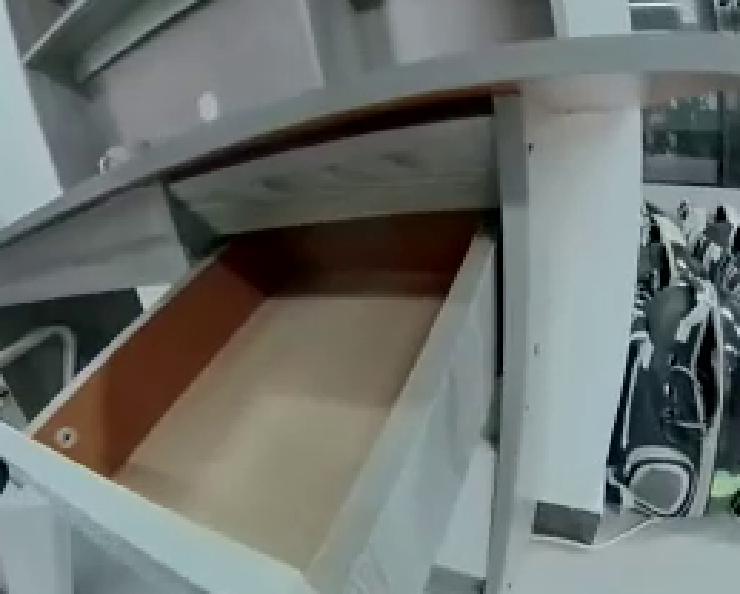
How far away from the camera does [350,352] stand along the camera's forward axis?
25.4 cm

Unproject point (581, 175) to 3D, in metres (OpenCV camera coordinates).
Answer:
(0.248, -0.148, 0.507)

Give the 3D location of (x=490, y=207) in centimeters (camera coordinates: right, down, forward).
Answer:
(5.9, -4.5, 21.7)

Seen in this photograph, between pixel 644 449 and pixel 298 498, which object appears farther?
pixel 644 449

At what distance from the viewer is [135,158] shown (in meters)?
0.211

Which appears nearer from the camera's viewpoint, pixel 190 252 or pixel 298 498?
pixel 298 498

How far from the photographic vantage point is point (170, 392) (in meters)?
0.245

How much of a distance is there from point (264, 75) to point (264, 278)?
1.580 ft

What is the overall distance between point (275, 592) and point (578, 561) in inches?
31.90

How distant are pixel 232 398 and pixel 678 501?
0.839 m

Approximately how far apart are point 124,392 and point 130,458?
0.133 ft

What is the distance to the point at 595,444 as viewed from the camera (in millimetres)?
625

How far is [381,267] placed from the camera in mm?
313

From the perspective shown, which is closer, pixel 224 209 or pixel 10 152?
pixel 224 209

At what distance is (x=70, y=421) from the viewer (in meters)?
0.188

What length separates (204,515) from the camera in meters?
0.179

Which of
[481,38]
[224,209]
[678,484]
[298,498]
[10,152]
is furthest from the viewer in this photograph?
[10,152]

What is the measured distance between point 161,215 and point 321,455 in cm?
19.4

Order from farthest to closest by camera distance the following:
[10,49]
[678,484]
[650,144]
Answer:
[650,144] → [10,49] → [678,484]

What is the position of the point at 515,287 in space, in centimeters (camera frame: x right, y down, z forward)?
(6.6, -0.6, 19.8)

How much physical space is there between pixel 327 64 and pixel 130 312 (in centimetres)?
66.0

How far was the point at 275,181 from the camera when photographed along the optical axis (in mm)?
246

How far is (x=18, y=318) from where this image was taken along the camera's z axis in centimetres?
64.5
